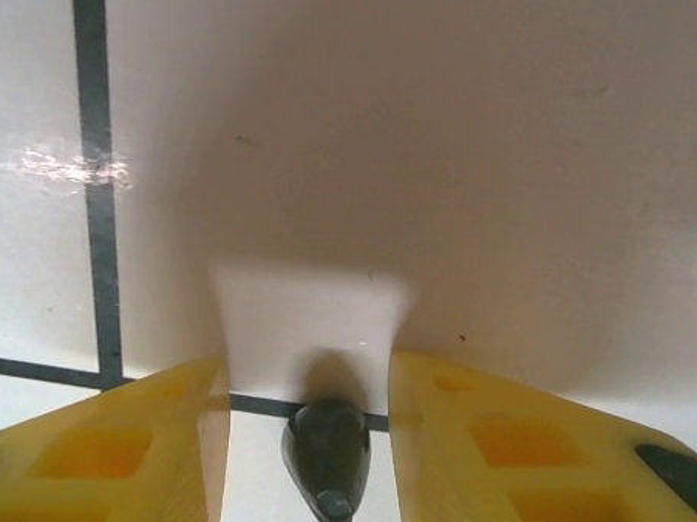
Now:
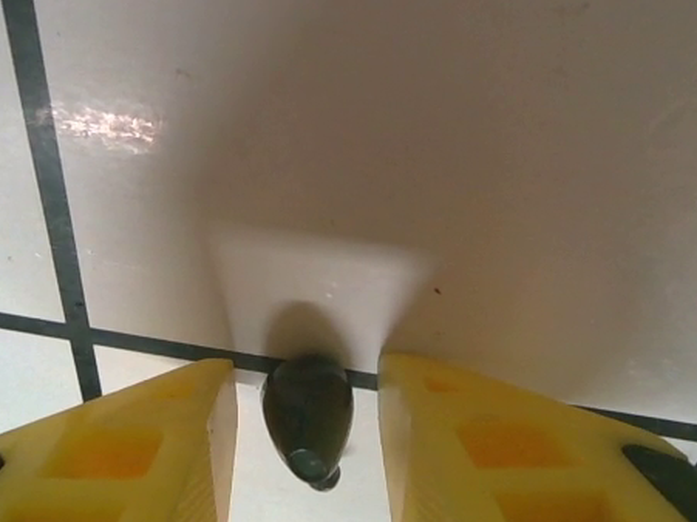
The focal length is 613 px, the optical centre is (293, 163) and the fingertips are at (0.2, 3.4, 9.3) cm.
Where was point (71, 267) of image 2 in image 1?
[112, 318]
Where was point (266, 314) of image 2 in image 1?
[291, 361]
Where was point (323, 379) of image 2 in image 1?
[343, 421]
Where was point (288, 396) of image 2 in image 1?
[311, 440]
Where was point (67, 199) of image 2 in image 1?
[116, 253]
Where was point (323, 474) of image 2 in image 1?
[348, 514]
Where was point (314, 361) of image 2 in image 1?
[334, 405]
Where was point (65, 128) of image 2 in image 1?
[123, 188]
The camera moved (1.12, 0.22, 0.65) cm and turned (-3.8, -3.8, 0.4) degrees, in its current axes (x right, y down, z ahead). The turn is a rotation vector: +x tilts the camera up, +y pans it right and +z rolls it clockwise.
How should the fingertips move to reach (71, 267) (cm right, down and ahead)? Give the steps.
In image 1: (112, 318)
Lens distortion: small
With the camera's turn undone = (112, 318) rotated by (3.8, 3.8, -0.4) degrees = (159, 274)
Disparity in x = 159 - 71 = 88 px
Pixels from centre = 159 - 293 = -134 px
Depth = (focal length × move right - pixels from centre × move ahead) / disparity = (613 × 1.12 - (-134) × 0.65) / 88 = (686.56 - (-87.1)) / 88 = 773.66 / 88 = 8.8 cm
Right of the camera = (x - centre x) × depth / focal length = (71 - 293) × 8.8 / 613 = -3.2 cm
Down from the camera = (y - centre y) × depth / focal length = (267 - 163) × 8.8 / 613 = 1.5 cm
Offset = (right, down, depth) - fingertips = (-3.2, 1.5, 8.8) - (0.2, 3.4, 9.3) = (-3.4, -1.9, -0.5) cm
Is that point where the fingertips would close? no
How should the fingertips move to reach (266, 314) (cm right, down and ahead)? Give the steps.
In image 1: (291, 361)
Lens distortion: small
With the camera's turn undone = (291, 361) rotated by (3.8, 3.8, -0.4) degrees = (333, 317)
Disparity in x = 333 - 266 = 67 px
Pixels from centre = 333 - 293 = 40 px
Depth = (focal length × move right - pixels from centre × move ahead) / disparity = (613 × 1.12 - 40 × 0.65) / 67 = (686.56 - 26) / 67 = 660.56 / 67 = 9.9 cm
Right of the camera = (x - centre x) × depth / focal length = (266 - 293) × 9.9 / 613 = -0.4 cm
Down from the camera = (y - centre y) × depth / focal length = (314 - 163) × 9.9 / 613 = 2.4 cm
Offset = (right, down, depth) - fingertips = (-0.4, 2.4, 9.9) - (0.2, 3.4, 9.3) = (-0.6, -1.0, 0.6) cm
Is that point where the fingertips would close? maybe
